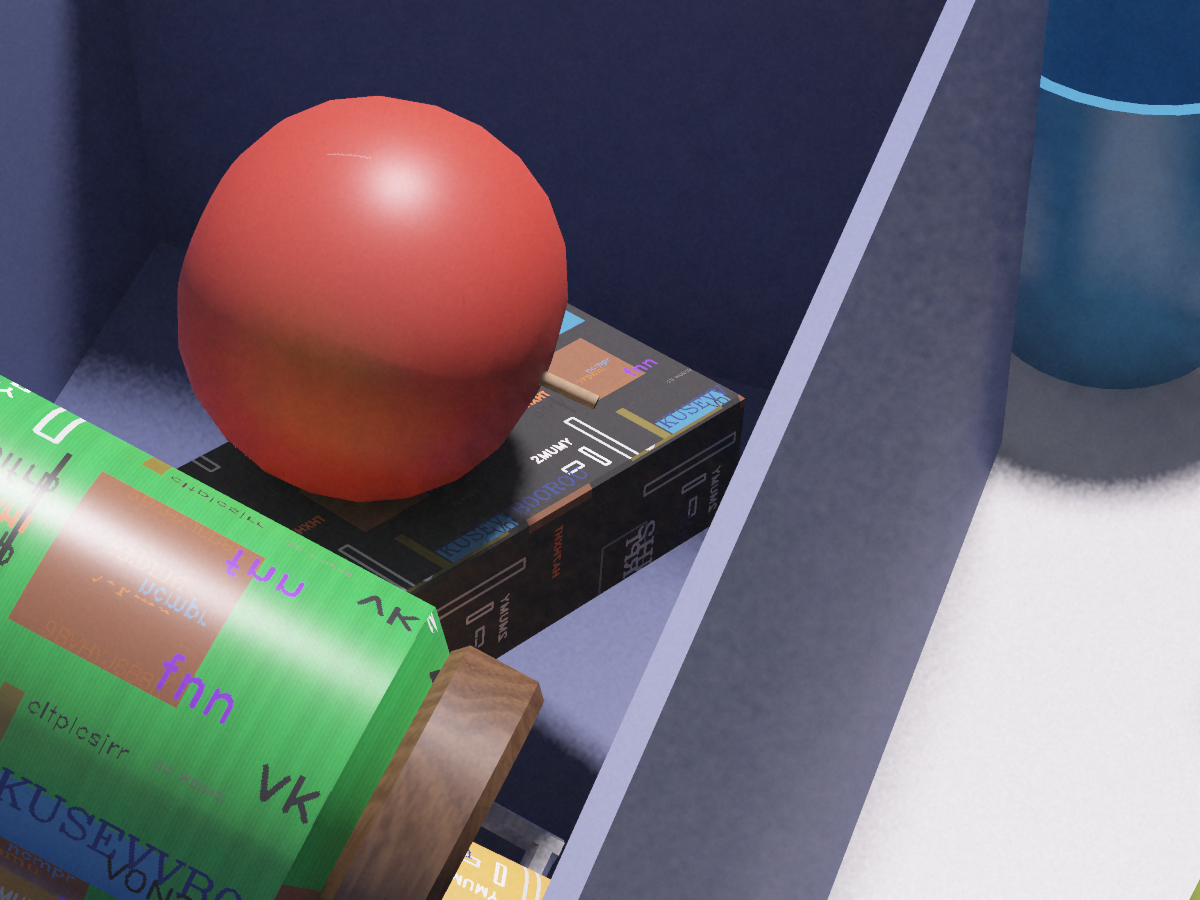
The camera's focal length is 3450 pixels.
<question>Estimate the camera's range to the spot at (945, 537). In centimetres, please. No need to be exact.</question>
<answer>Approx. 69cm</answer>
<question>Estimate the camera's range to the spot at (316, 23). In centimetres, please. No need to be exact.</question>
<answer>Approx. 72cm</answer>
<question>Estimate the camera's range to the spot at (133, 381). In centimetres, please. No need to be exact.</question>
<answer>Approx. 75cm</answer>
